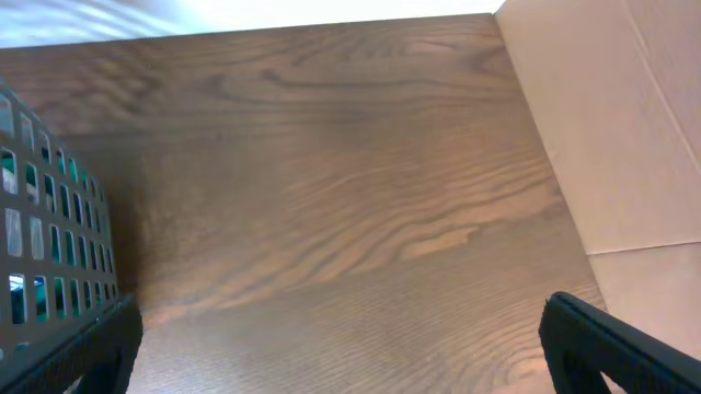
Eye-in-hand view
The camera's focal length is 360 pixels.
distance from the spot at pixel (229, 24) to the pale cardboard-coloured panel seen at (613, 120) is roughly 51 cm
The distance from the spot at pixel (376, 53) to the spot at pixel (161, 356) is 47 cm.
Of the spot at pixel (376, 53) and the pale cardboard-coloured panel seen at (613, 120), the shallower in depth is the pale cardboard-coloured panel seen at (613, 120).
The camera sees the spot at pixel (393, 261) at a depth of 45 cm.
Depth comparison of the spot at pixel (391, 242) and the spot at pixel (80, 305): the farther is the spot at pixel (391, 242).
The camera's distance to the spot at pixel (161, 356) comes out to 37 cm.
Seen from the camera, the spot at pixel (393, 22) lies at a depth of 54 cm.
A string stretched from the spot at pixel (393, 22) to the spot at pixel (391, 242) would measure 34 cm.
